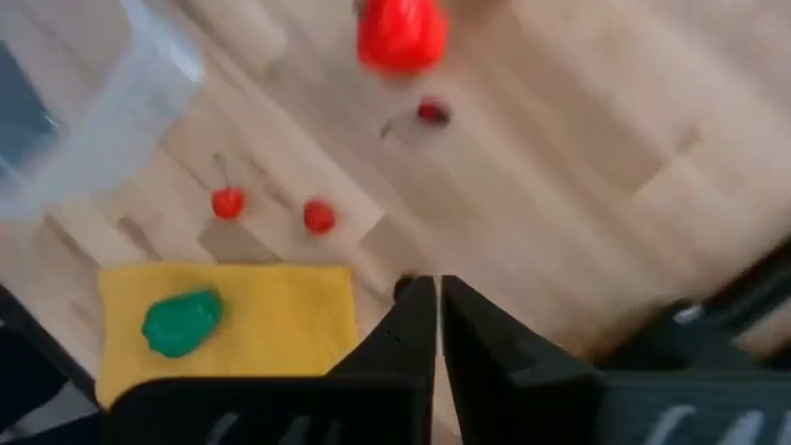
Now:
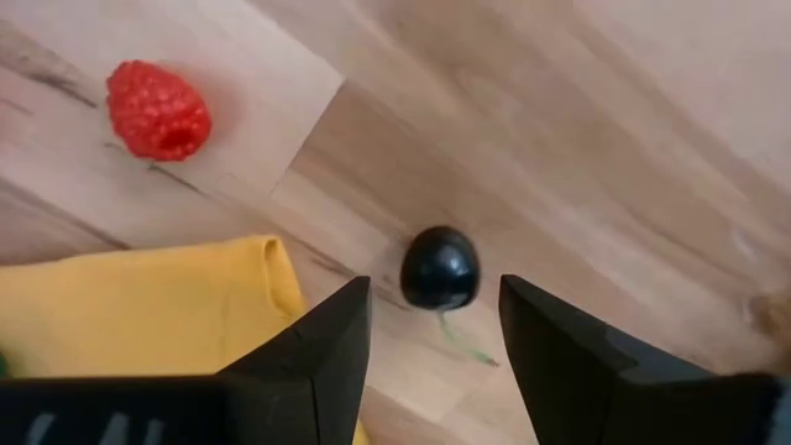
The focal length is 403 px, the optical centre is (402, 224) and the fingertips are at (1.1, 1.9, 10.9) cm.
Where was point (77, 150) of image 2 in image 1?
[279, 224]
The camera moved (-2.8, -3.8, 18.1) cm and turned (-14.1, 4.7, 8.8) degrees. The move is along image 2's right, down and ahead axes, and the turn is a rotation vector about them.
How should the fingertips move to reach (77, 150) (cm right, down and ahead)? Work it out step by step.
In image 1: (279, 224)
Lens distortion: small
Corrected for the turn = (279, 224) rotated by (14.1, -4.7, -8.8) degrees = (232, 145)
Parallax in x = 232 - 77 = 155 px
Pixels from centre = 232 - 402 = -170 px
Depth = (focal length * move right - pixels from centre * move ahead) / parallax = (403 * (-2.8) - (-170) * 18.1) / 155 = (-1128.4 - (-3077)) / 155 = 1948.6 / 155 = 12.6 cm
Right of the camera ~ -10.3 cm
Down from the camera ~ -2.4 cm
From the fingertips = (right, down, depth) - fingertips = (-10.3, -2.4, 12.6) - (1.1, 1.9, 10.9) = (-11.4, -4.3, 1.7) cm
Between the fingers? no
